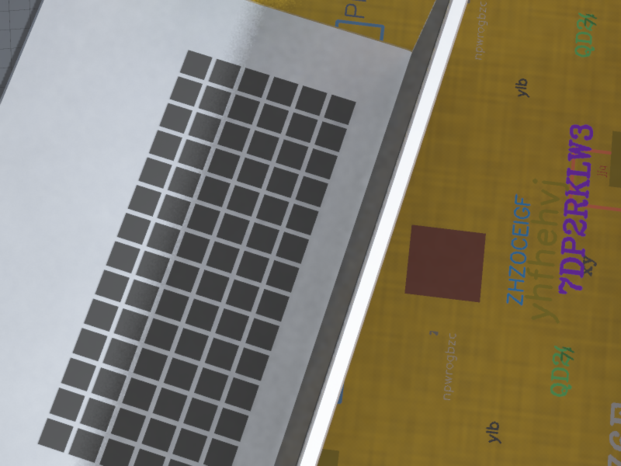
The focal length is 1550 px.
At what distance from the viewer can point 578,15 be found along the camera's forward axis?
39.70 inches

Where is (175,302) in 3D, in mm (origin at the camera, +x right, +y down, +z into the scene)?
(-81, 42, 930)

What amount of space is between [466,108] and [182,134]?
7.12 inches

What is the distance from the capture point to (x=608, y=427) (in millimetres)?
927

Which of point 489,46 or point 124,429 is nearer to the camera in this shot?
point 124,429

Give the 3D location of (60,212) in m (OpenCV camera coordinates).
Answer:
(-0.152, -0.013, 0.946)

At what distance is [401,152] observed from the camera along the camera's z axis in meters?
0.73

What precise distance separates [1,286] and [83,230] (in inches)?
2.34

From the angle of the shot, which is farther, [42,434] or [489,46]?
[489,46]

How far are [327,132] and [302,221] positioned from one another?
0.06 metres

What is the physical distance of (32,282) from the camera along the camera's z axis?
93.2 centimetres

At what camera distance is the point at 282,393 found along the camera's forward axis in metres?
0.92

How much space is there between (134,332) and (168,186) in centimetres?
9.4

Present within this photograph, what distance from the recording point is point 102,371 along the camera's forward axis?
3.005ft

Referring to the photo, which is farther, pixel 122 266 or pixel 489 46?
pixel 489 46

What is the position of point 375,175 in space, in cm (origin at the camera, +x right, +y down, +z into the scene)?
(3.7, -3.3, 89.1)

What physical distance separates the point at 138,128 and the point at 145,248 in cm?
7.8

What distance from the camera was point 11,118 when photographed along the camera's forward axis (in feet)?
3.16

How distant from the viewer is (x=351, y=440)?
921 millimetres

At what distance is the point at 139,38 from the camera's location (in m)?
0.98
